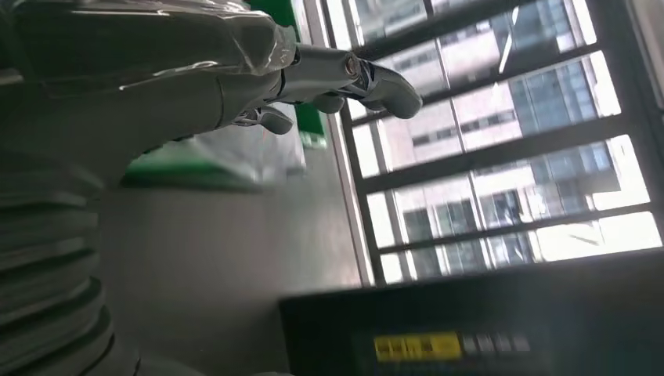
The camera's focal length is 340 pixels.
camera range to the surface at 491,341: 13.4 in
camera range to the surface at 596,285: 12.3 in
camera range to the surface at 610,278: 12.1 in
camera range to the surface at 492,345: 13.4 in
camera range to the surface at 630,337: 11.6 in
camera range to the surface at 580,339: 12.2 in
